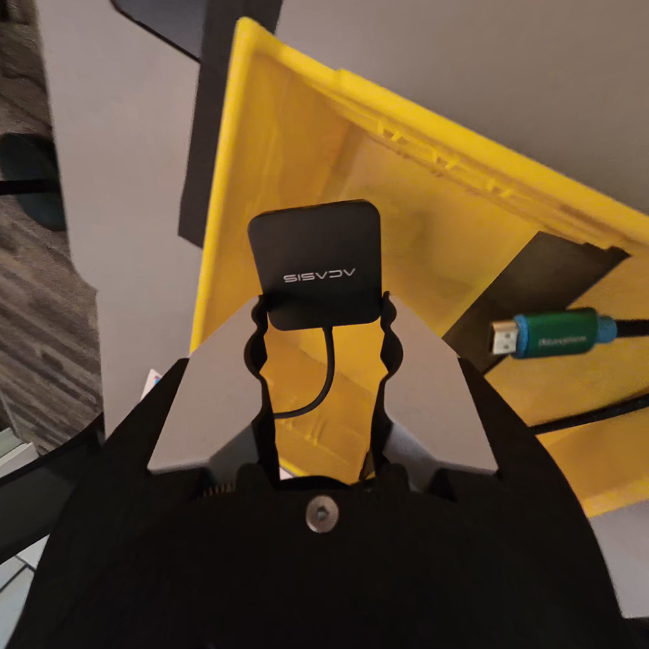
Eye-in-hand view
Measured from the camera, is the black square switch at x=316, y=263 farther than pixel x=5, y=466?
No

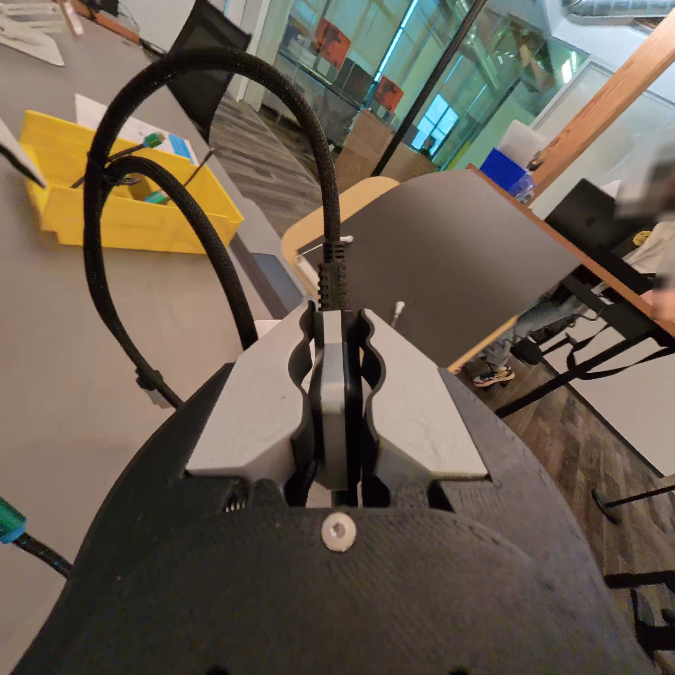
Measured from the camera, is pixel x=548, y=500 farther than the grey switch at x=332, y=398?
No

